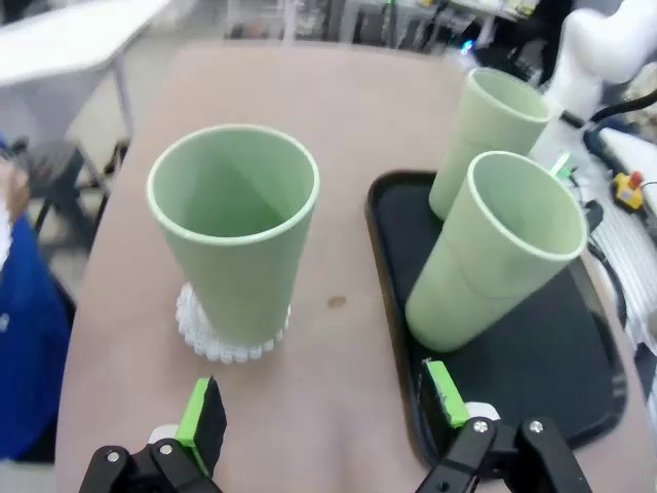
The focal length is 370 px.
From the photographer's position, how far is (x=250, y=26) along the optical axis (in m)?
2.12

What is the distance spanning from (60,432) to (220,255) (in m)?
0.23

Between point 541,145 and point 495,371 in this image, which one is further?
point 541,145

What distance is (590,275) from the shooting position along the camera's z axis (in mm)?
374

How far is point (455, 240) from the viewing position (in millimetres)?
215

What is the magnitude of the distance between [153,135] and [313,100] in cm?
23.6

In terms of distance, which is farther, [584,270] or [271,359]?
[584,270]

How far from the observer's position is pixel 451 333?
27.0cm

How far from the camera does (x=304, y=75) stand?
569 mm

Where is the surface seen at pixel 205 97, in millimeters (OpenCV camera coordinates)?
(-178, -225, 497)

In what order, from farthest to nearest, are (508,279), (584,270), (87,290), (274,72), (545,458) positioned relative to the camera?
(274,72) > (584,270) > (87,290) > (508,279) > (545,458)

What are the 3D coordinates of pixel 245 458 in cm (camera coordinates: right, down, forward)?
(-5.9, 15.1, 23.7)

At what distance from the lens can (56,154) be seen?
1.05m

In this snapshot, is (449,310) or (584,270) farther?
(584,270)

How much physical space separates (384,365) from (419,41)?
236.7 centimetres

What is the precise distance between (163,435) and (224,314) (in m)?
0.13

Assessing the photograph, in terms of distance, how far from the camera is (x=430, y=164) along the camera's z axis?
1.514ft

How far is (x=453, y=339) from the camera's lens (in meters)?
0.28

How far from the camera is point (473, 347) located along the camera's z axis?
12.24 inches

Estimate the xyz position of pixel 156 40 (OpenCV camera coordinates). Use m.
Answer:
(-1.520, -1.871, 2.708)

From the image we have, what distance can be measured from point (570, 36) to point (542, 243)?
61.2 centimetres

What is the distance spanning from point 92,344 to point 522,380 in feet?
1.25

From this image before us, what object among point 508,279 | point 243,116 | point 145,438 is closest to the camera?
point 508,279
